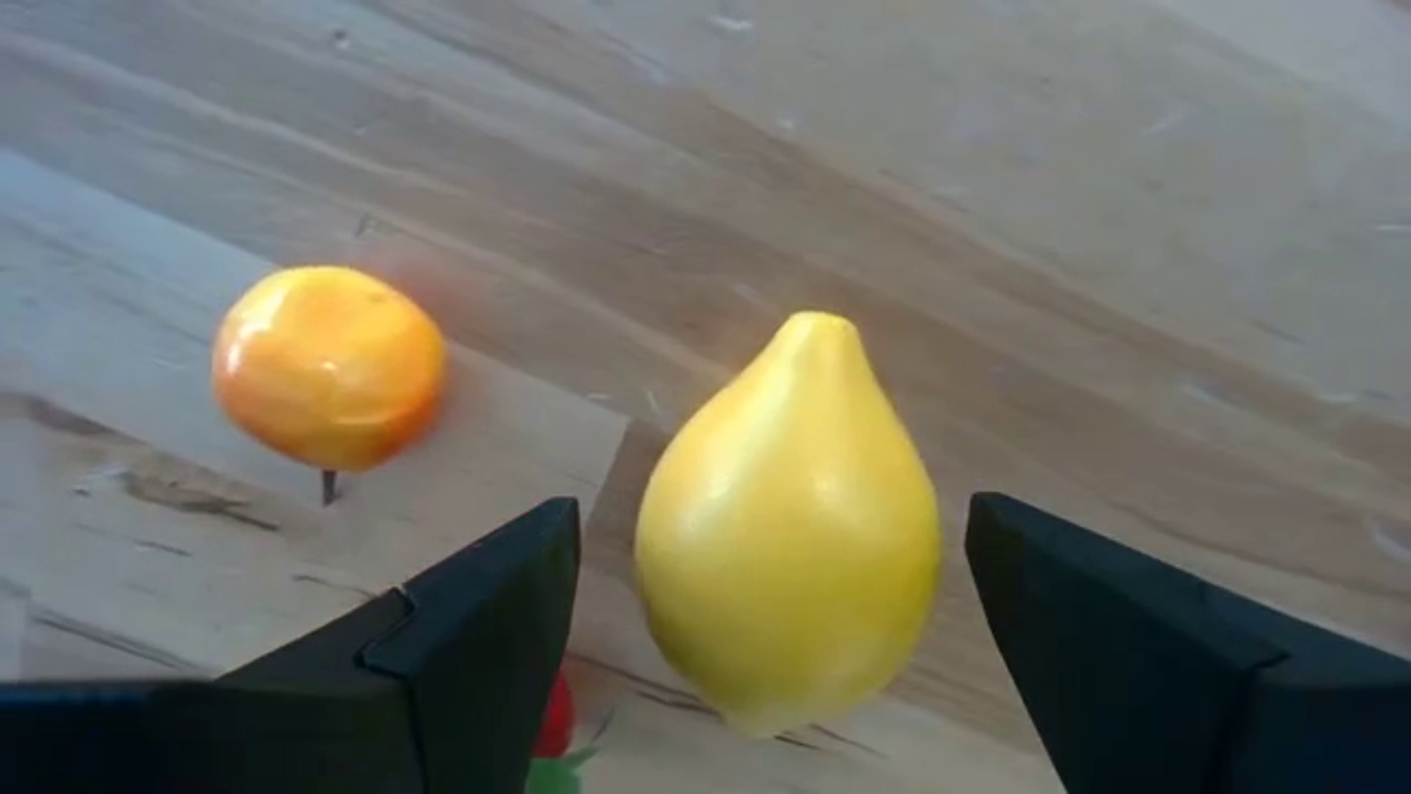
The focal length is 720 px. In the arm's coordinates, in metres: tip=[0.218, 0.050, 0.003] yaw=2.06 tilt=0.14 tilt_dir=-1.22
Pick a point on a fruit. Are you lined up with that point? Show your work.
Fruit: pixel (785, 521)
Spot straight below the gripper: (791, 522)
Gap right in the picture ≈ 0.000 m
Gap up in the picture ≈ 0.010 m
Picture right, in the arm's axes = (cos(yaw), sin(yaw)) = (cos(2.06), sin(2.06)) = (-0.470, 0.883)
Picture up, in the arm's axes = (-sin(yaw), cos(yaw)) = (-0.883, -0.470)
Move = gap right · picture right + gap up · picture up = 0.000 · (-0.470, 0.883) + 0.010 · (-0.883, -0.470) = (-0.009, -0.005) m
Goal = tip + move = (0.218, 0.050) + (-0.009, -0.005) = (0.209, 0.045) m
Distance to move = √((-0.009)² + (-0.005)²) = 0.010 m
Lined up (within 0.02 m)? 0.010 < 0.02, so yes
